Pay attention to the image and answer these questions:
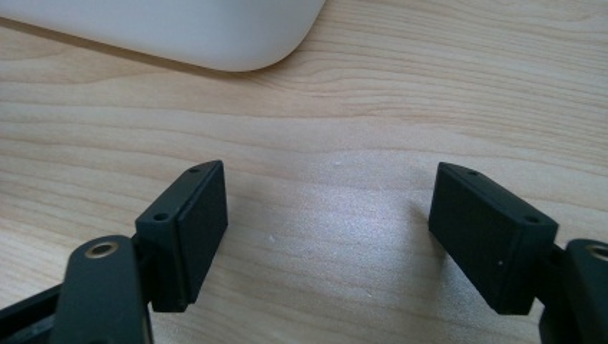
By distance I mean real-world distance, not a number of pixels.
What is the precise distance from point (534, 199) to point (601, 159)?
3.6 cm

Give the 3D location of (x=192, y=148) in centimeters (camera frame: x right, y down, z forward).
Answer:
(-4.2, -0.9, 11.9)

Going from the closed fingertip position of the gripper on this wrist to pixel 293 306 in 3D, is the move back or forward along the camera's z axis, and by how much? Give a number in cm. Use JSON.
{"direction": "back", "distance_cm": 1.9}

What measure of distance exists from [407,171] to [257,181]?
55 mm

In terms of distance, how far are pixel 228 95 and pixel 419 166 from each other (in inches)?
3.23

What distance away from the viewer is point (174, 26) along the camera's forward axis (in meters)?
0.11

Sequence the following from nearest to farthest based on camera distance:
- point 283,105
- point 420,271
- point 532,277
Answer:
point 532,277, point 420,271, point 283,105

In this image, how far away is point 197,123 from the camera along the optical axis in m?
0.12

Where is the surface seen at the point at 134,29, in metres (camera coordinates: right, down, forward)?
(-0.066, -0.055, 0.120)

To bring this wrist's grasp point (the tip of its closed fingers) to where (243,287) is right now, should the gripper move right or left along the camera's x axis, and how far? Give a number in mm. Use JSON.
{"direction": "left", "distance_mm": 27}

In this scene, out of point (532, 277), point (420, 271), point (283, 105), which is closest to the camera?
point (532, 277)

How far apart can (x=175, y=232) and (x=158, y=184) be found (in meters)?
0.06

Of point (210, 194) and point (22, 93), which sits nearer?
point (210, 194)

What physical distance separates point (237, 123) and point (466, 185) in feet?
0.28

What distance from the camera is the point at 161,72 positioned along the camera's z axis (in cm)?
13.7

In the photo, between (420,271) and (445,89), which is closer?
(420,271)

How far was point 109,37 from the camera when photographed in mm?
126

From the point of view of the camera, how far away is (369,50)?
14.5cm

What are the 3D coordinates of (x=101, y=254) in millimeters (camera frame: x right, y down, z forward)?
(-40, 16, 61)

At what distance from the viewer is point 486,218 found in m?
0.07

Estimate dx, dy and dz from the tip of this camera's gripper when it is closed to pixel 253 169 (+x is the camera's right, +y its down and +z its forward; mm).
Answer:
(-27, -7, 2)

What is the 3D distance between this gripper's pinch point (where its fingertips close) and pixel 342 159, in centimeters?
1.3

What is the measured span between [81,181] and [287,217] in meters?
0.08

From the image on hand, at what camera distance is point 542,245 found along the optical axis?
0.06 m

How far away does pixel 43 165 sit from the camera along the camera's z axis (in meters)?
0.11

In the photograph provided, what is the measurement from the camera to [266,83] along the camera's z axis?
13.4 cm
